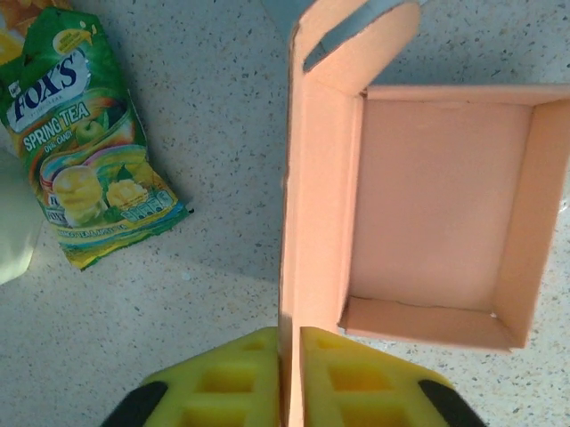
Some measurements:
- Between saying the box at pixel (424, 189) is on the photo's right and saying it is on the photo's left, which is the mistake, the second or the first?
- the second
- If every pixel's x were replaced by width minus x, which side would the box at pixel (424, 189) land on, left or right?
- left
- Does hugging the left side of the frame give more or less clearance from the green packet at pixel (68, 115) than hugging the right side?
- less
